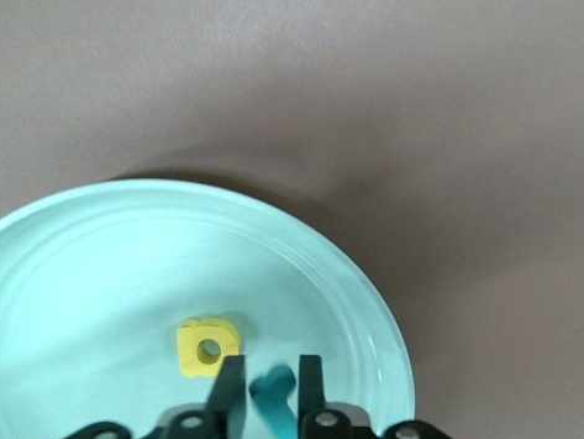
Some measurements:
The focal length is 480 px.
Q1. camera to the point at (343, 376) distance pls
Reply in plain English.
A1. In camera coordinates, the point at (343, 376) has a depth of 207 mm.

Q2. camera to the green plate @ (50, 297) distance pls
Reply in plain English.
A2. In camera coordinates, the green plate @ (50, 297) has a depth of 196 mm.

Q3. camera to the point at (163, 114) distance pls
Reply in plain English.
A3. In camera coordinates, the point at (163, 114) has a depth of 183 mm.

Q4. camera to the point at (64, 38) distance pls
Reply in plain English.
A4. In camera coordinates, the point at (64, 38) has a depth of 174 mm.

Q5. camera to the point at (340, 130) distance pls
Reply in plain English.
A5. In camera coordinates, the point at (340, 130) has a depth of 186 mm.

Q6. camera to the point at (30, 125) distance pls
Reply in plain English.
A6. In camera coordinates, the point at (30, 125) has a depth of 183 mm.

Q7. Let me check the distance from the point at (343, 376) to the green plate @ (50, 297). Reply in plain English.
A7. A string stretched from the point at (343, 376) to the green plate @ (50, 297) would measure 126 mm.

